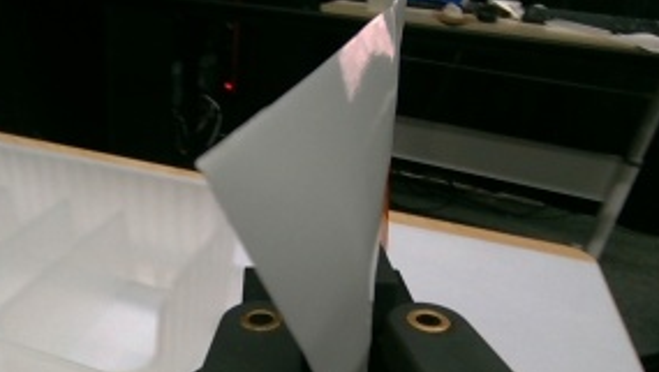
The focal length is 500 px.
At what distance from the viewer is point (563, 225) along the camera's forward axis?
78.38 inches

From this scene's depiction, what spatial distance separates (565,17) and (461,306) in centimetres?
111.7

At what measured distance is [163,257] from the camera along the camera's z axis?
357mm

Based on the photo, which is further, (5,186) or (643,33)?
(643,33)

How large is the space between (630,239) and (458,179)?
0.643m

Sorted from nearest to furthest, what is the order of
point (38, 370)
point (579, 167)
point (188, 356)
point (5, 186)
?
point (38, 370) < point (188, 356) < point (5, 186) < point (579, 167)

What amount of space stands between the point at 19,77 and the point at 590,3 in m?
1.714

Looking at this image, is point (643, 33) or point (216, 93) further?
point (216, 93)

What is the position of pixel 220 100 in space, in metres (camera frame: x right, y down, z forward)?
(-0.449, -0.350, 2.054)

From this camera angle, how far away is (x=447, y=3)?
1.363 metres

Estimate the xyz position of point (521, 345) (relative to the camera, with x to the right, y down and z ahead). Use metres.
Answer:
(0.133, 0.112, 0.361)

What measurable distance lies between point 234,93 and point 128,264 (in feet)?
5.902

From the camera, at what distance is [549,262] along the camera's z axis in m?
0.471

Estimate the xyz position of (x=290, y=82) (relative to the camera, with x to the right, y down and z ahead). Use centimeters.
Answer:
(-13.9, -35.5, 174.7)

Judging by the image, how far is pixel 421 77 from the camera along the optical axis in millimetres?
1861

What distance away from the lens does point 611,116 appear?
1687mm

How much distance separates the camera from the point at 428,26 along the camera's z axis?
1.084 metres

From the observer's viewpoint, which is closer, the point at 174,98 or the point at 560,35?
the point at 560,35

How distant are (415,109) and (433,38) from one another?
854 mm

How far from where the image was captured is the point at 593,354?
1.193 feet

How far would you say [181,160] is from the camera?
185.4cm

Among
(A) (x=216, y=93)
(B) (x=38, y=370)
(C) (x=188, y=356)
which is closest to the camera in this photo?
(B) (x=38, y=370)

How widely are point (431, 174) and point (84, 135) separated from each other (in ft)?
4.433
